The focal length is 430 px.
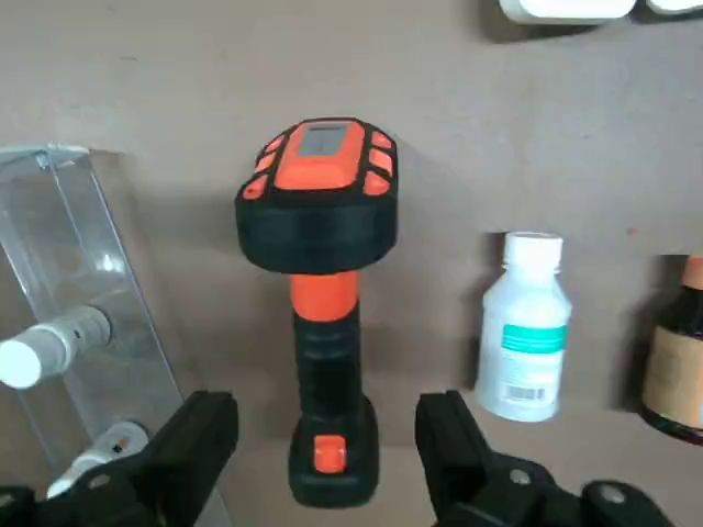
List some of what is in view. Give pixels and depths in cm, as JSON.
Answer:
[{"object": "orange-and-black barcode scanner", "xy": [322, 286], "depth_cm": 18.0}, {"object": "white medicine bottle", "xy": [527, 328], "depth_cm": 21.9}]

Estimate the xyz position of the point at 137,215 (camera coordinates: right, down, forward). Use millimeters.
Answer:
(-133, -32, 260)

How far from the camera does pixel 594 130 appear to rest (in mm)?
235

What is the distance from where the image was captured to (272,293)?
10.47 inches

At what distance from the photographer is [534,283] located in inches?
8.75

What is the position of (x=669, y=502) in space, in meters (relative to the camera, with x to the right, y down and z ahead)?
(0.210, 0.157, 0.282)

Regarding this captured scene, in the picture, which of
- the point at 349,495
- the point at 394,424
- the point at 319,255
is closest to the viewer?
the point at 319,255

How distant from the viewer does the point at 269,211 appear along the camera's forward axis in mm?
161

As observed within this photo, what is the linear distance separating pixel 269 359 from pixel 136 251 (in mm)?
108

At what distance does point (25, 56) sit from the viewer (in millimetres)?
243

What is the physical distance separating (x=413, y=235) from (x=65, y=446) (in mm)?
284

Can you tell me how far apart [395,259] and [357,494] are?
0.421 feet

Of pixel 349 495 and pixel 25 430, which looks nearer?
pixel 349 495

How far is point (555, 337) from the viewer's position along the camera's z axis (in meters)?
0.219

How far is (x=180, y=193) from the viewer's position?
0.837 feet

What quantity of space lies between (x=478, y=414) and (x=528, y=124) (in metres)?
0.181

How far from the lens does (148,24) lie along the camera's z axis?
0.235 meters
